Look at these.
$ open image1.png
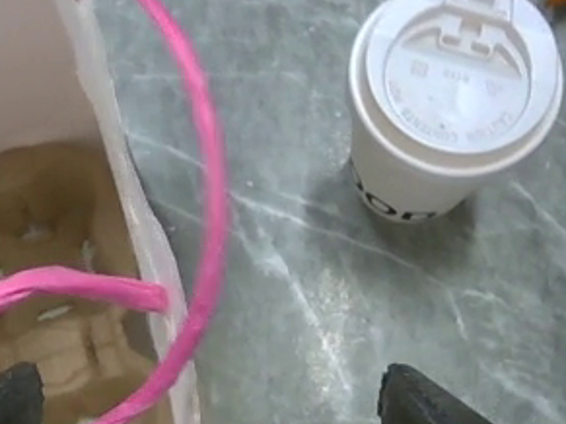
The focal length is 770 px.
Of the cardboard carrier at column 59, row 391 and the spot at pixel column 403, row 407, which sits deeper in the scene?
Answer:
the cardboard carrier at column 59, row 391
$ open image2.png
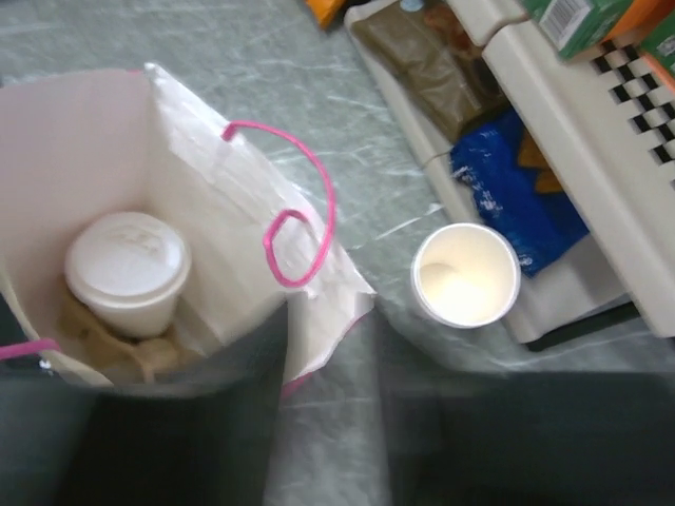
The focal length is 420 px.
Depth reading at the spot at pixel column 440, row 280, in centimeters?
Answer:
35.8 centimetres
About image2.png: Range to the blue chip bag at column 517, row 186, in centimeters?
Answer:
43.5 centimetres
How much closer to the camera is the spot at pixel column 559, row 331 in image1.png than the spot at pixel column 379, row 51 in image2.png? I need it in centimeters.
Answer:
8.6 centimetres
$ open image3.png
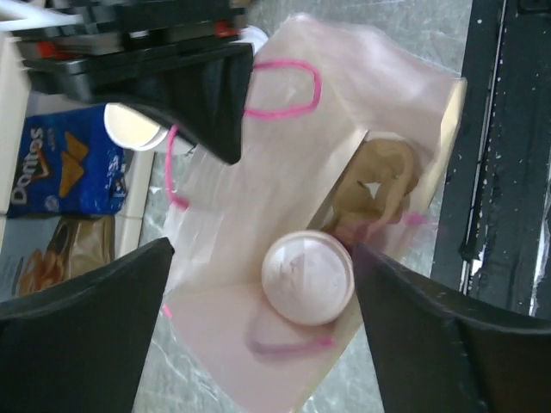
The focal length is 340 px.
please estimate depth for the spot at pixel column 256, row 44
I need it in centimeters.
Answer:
48.0 centimetres
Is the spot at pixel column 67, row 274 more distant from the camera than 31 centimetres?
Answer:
yes
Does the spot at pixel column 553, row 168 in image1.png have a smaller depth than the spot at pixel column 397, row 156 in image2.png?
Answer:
yes
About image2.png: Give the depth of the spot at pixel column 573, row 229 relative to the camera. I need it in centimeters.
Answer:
42.9 centimetres
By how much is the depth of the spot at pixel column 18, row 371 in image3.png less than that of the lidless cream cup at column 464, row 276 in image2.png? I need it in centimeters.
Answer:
29.4 centimetres
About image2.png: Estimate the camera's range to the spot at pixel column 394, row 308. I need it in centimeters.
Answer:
46.6 centimetres
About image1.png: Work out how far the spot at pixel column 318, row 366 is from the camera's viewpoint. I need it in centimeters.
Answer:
39.9 centimetres
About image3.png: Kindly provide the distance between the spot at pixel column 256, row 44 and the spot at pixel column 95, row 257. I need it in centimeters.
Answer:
39.5 centimetres
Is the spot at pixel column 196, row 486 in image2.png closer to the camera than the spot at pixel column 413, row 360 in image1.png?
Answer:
yes
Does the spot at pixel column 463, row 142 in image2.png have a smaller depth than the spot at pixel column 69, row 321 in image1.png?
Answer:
no
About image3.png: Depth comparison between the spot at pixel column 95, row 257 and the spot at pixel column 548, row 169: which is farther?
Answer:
the spot at pixel column 95, row 257
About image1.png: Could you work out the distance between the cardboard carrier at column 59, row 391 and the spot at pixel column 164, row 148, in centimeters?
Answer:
14.9 centimetres
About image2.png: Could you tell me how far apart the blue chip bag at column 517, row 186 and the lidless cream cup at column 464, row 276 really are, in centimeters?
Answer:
14.4 centimetres
